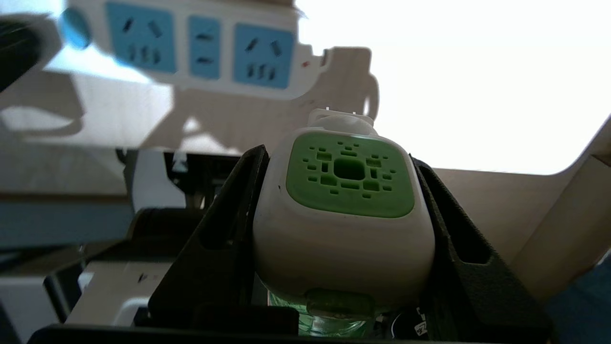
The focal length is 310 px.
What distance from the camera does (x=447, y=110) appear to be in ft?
0.814

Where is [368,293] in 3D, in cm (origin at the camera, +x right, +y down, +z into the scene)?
(1.6, 3.0, 7.7)

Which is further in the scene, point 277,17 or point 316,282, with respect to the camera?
point 277,17

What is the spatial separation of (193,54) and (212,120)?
0.058 metres

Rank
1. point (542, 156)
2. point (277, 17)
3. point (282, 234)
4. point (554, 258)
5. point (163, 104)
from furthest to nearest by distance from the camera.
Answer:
point (554, 258) > point (542, 156) > point (163, 104) > point (277, 17) > point (282, 234)

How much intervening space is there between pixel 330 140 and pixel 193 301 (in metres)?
0.058

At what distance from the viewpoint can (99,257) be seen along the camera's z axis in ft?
1.227

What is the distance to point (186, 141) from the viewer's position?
244mm

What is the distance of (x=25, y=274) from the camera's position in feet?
1.132

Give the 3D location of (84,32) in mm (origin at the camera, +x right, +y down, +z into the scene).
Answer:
(-129, -82, 179)

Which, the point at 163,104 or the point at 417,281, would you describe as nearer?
the point at 417,281

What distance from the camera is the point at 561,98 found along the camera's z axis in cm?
24.8

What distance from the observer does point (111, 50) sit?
185 millimetres

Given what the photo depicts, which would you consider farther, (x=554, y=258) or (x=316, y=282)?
(x=554, y=258)

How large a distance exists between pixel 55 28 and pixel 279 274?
0.202 metres

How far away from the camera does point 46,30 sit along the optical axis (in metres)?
0.177

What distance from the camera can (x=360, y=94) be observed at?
0.235 m

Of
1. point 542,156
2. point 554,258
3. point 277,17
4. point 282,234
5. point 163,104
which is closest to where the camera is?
point 282,234

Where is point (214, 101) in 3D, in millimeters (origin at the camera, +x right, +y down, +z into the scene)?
(-67, -54, 229)

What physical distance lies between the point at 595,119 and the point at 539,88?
6.9 centimetres

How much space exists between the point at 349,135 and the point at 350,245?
0.129 ft

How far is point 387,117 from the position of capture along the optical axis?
0.249m
